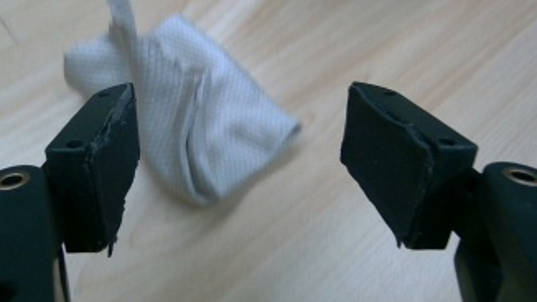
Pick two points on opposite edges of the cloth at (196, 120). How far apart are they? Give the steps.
Actual size ~ 10.9 cm
Endpoints: (107, 35), (252, 174)
Apparent size = sqrt((252 - 107)**2 + (174 - 35)**2) = 201 px
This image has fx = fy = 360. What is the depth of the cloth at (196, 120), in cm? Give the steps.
Depth = focal length * actual size / apparent size = 360 * 10.9 / 201 = 19.5 cm
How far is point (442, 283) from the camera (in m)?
0.170
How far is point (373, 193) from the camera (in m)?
0.093
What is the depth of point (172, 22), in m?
0.225
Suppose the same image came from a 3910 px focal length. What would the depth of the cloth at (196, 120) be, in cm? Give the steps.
Depth = focal length * actual size / apparent size = 3910 * 10.9 / 201 = 212.0 cm
